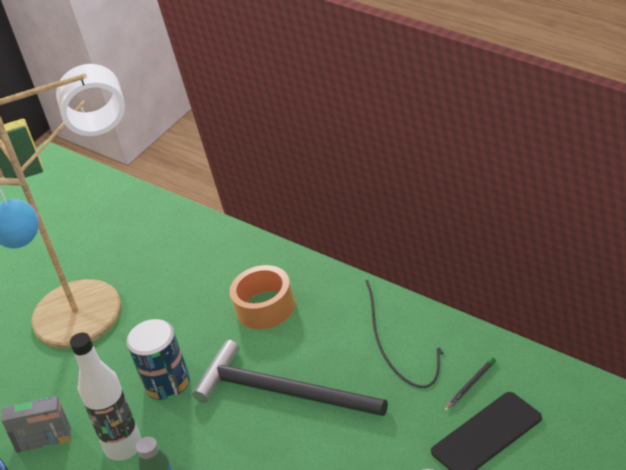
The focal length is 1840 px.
> Are the camera and the phone at (487,433) separated by more than 5.2 m?
No
> Are the camera and the can at (158,359) separated by more than 2 m?
Yes
> Are the camera and pixel (503,150) separated by more than 1.3 m?
Yes
> Are the camera and pixel (194,176) separated by more than 7 m?
No
> Are the camera and pixel (257,304) separated by more than 2 m?
Yes
